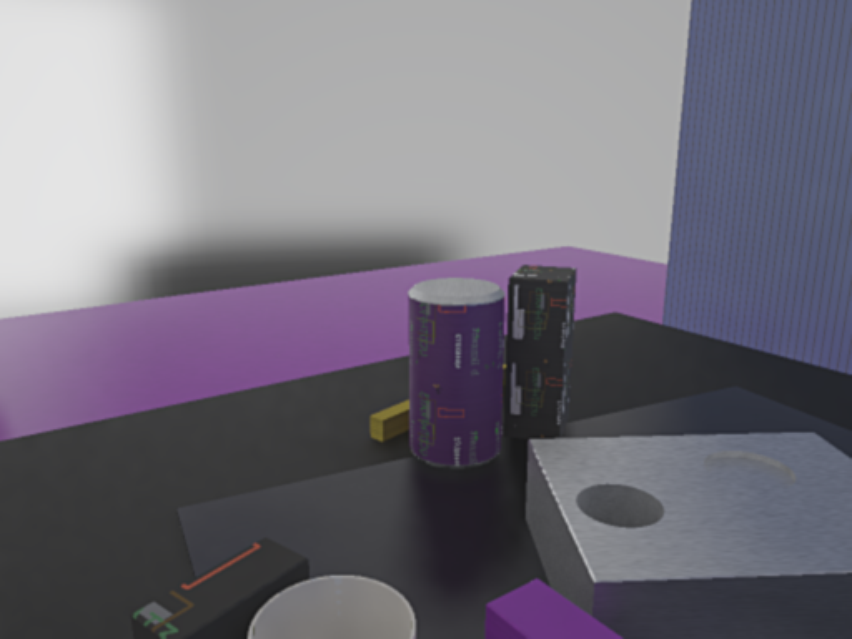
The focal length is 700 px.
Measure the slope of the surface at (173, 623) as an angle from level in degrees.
0°
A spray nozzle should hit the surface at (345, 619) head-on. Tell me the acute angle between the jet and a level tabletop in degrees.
11°
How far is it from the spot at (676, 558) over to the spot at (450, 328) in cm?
20.5 centimetres
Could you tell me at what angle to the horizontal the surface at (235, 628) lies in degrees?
90°
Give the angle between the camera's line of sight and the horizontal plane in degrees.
15°
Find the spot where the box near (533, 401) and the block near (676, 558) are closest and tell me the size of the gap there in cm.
9.9 centimetres
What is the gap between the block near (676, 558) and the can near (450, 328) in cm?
6.7 centimetres
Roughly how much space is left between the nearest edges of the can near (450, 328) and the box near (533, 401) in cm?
1.1 centimetres
